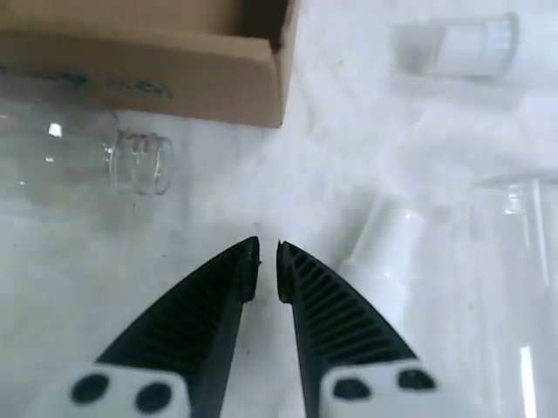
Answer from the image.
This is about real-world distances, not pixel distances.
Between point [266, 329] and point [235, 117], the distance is 3.0 inches.
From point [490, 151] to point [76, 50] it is 5.5 inches.
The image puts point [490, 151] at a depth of 5.8 inches.
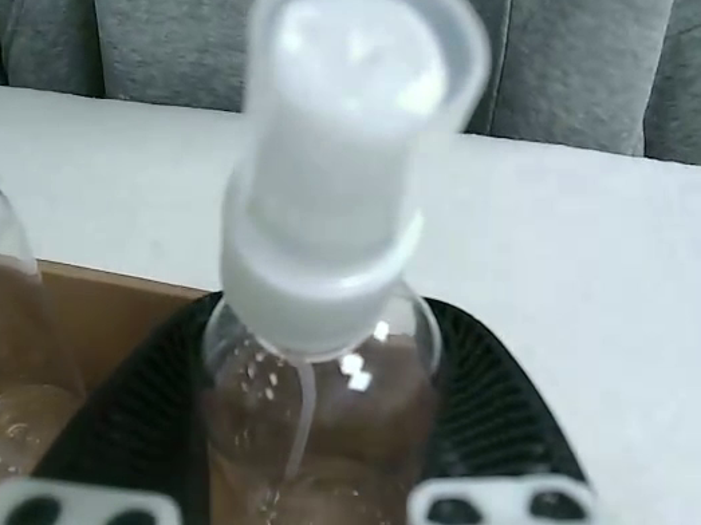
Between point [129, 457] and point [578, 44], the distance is 10.9 inches.
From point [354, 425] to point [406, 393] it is 0.4 inches.
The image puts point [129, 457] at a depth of 3.4 inches.
